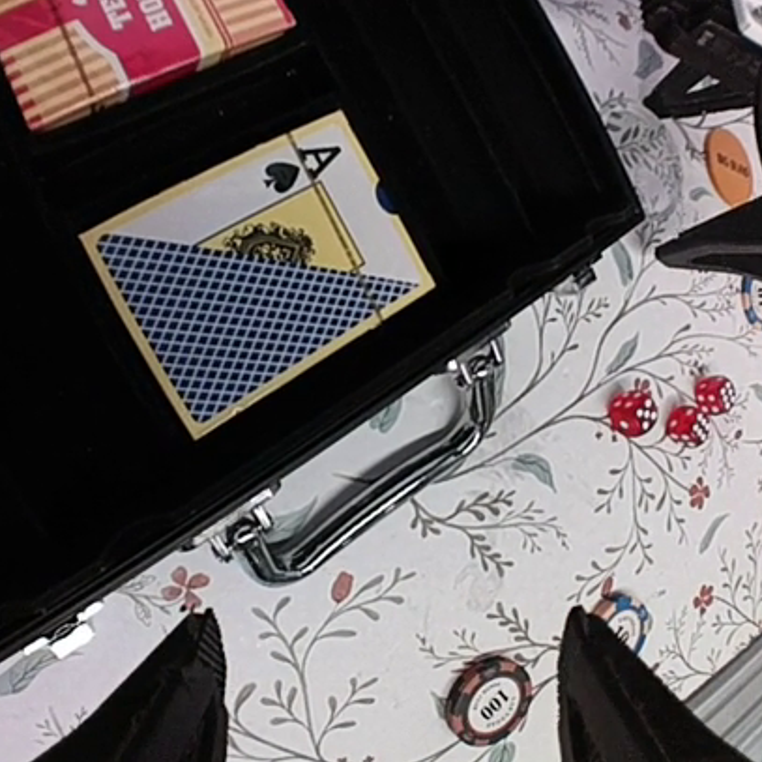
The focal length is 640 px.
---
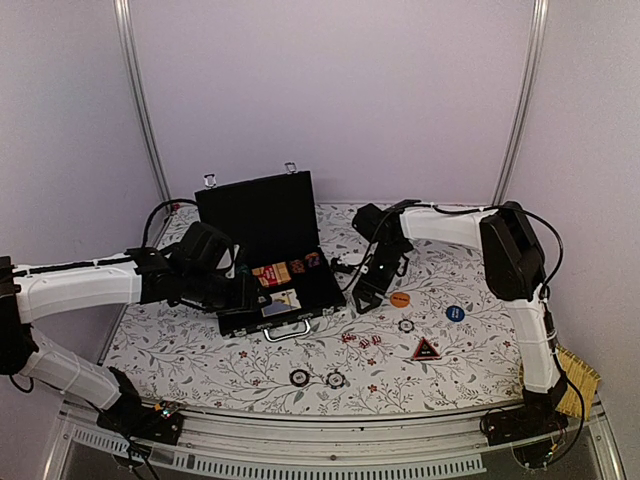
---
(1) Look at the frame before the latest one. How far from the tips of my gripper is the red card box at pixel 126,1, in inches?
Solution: About 7.2 inches
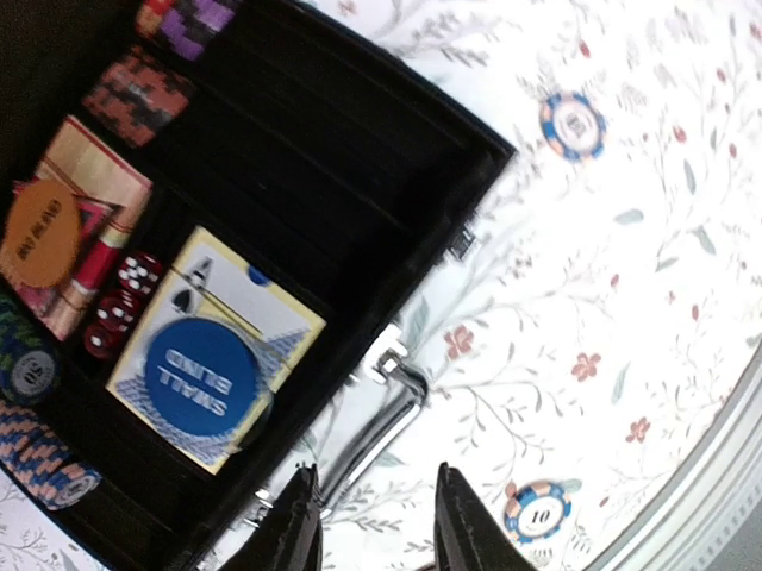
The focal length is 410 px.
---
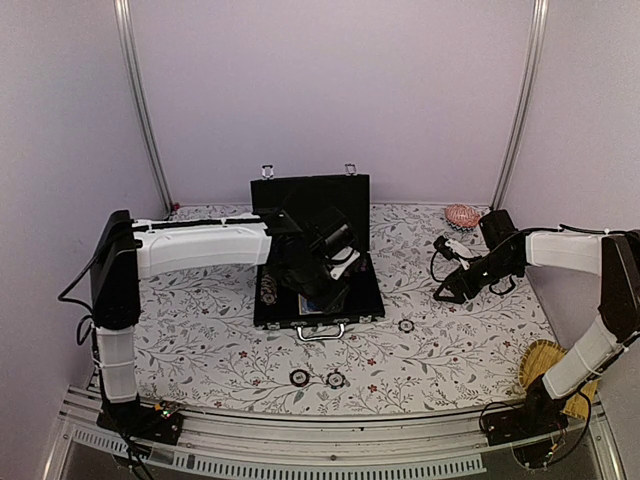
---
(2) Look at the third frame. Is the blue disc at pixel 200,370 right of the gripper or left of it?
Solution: Left
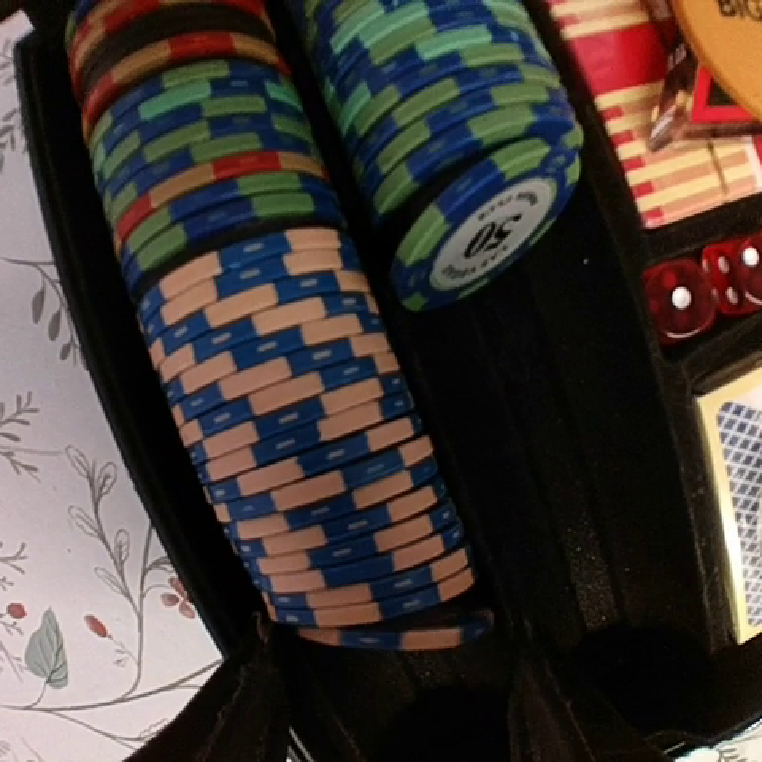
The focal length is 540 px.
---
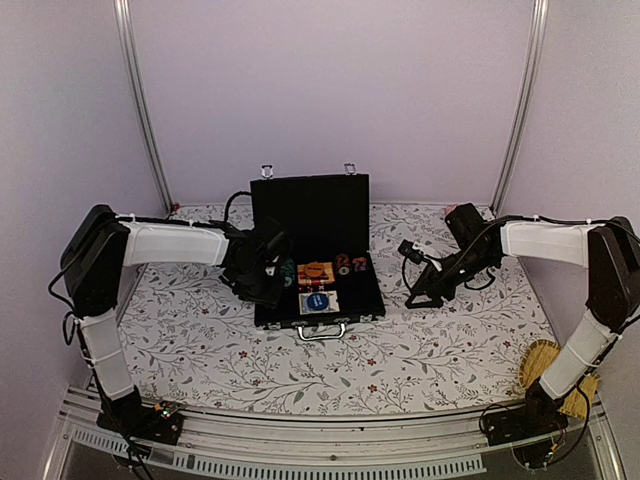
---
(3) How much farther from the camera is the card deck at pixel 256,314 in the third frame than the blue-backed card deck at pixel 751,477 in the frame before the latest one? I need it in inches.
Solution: 2.5 inches
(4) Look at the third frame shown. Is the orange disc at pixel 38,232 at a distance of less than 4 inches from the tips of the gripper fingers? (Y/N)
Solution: N
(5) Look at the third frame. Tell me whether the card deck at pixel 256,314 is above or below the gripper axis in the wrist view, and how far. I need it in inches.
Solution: 0.3 inches up
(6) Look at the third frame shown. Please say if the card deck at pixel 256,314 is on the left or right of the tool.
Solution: Left
